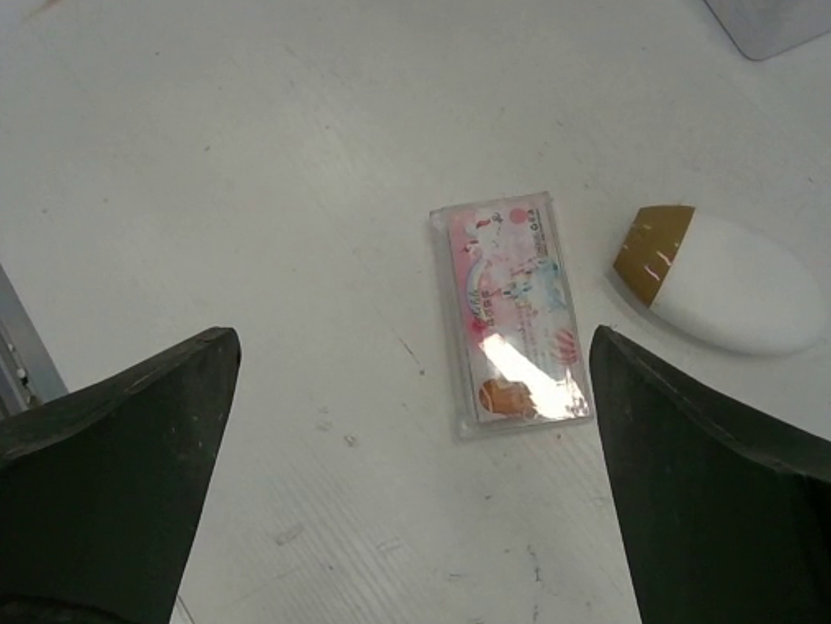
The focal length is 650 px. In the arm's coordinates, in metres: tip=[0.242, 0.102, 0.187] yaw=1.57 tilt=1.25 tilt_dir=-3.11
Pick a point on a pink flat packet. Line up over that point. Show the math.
Pink flat packet: at (509, 312)
Going straight down, the gripper lands at: (458, 435)
Offset right in the picture ≈ 0.026 m
Offset up in the picture ≈ 0.057 m
Picture right, in the arm's axes = (cos(yaw), sin(yaw)) = (cos(1.57), sin(1.57)) = (0.001, 1.000)
Picture up, in the arm's axes = (-sin(yaw), cos(yaw)) = (-1.000, 0.001)
Move = offset right * picture right + offset up * picture up = 0.026 * (0.001, 1.000) + 0.057 * (-1.000, 0.001) = (-0.057, 0.026) m
New position = tip + move = (0.242, 0.102) + (-0.057, 0.026) = (0.185, 0.128) m
Distance to move = sqrt((-0.057)^2 + 0.026^2) = 0.063 m
Lined up before moving (within 0.02 m)? 0.063 >= 0.02, so no
